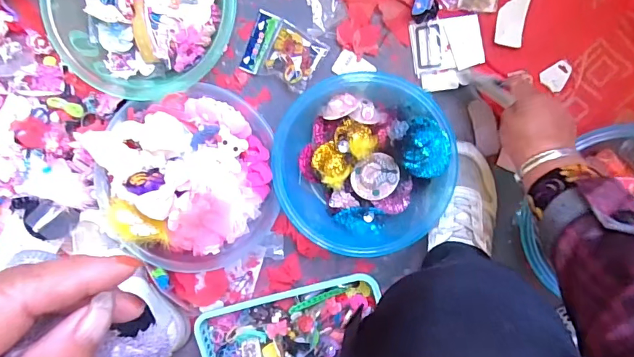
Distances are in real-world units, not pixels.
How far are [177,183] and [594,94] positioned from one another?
54.2 cm

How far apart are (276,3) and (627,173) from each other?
0.50m

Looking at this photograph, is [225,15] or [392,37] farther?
[392,37]

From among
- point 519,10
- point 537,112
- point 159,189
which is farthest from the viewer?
point 519,10

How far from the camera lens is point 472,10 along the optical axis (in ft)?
1.84

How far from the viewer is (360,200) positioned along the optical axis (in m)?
0.56

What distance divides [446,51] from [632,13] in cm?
23.4

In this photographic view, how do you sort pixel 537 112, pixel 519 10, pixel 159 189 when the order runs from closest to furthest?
pixel 537 112 < pixel 159 189 < pixel 519 10

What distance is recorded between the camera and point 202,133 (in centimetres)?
53.0

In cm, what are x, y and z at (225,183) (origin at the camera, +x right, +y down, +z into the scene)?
(-10.9, 0.7, 51.9)

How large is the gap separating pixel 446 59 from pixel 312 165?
22.5 cm

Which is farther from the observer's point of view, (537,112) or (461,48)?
(461,48)

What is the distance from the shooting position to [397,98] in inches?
22.06

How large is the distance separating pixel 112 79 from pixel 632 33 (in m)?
0.67

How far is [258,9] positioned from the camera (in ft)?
1.93

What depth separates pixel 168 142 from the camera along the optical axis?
52.3 centimetres

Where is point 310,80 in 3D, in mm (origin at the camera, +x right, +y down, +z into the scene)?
(-9, -133, 586)

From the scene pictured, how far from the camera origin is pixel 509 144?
1.541ft

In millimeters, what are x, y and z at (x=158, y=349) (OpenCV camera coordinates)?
(-66, 71, 179)

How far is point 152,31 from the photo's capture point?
1.805 feet

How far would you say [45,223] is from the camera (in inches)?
23.74

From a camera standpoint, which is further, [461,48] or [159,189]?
[461,48]

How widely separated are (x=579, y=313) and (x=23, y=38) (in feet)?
2.40
